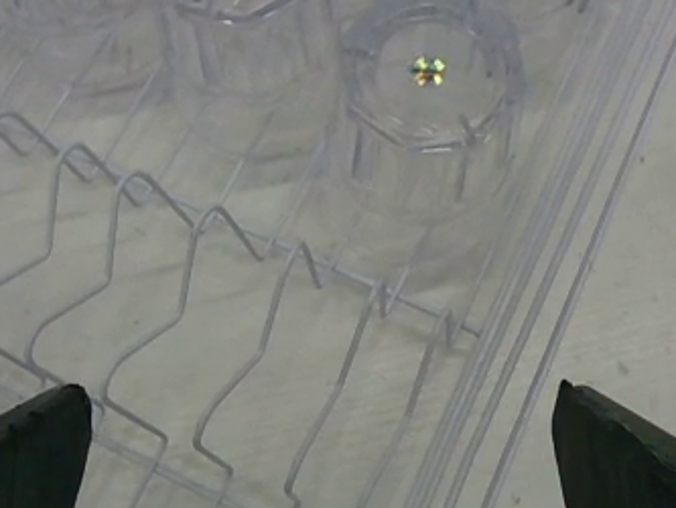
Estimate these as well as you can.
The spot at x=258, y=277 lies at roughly 0.370 m from the camera.
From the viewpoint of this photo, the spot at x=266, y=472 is 0.341 m away.
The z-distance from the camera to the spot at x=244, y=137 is 0.392 m.
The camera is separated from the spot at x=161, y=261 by 0.373 m.
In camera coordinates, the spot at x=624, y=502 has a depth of 0.110 m.
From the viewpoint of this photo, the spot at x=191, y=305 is 0.366 m away.
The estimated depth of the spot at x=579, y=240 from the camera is 0.375 m.
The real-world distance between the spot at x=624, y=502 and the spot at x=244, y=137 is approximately 0.309 m.
